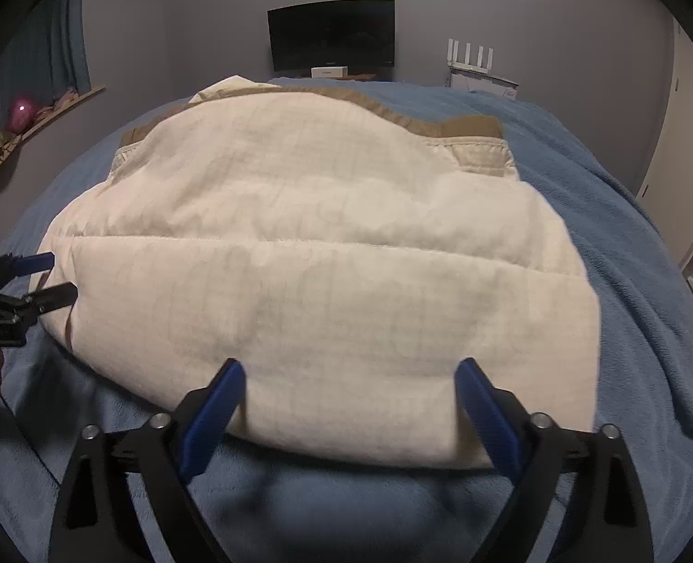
Need the closer of the point at (527, 141) and the point at (340, 329) to the camera.
Answer: the point at (340, 329)
220 millimeters — is the point at (215, 364) closer than that to the camera? Reply YES or NO.
Answer: YES
What's the distance to the point at (376, 224) from the camera position?
Answer: 143 millimeters
How far is the point at (242, 359) from where the picture was taken?
Answer: 108 millimeters
Depth to the point at (448, 266), please.
Answer: 118 millimeters
Report the depth value at the point at (257, 518).
Answer: 89 millimeters
How far do you reckon the point at (527, 141) is from the point at (448, 266)?
Answer: 418 millimeters
